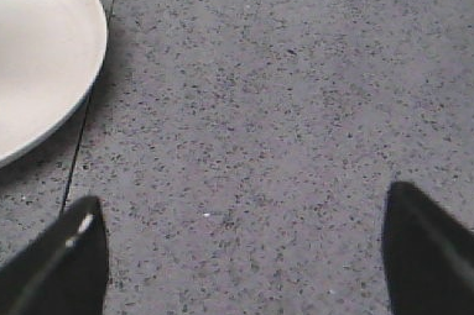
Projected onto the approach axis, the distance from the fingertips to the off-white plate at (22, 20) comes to 28.5 centimeters.
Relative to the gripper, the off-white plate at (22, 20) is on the left.
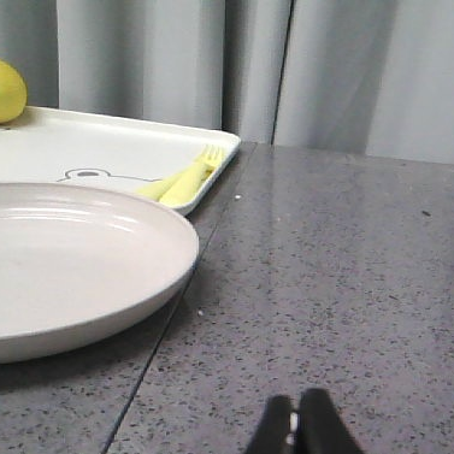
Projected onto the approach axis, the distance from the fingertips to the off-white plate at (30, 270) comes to 22.0 centimeters.
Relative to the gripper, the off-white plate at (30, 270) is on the left.
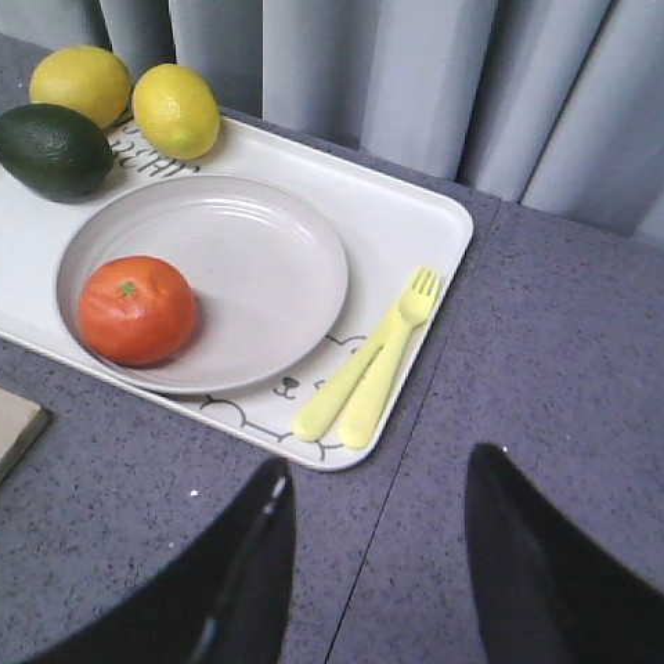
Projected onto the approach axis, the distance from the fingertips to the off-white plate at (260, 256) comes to 40.4 centimeters.
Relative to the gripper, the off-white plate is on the left.
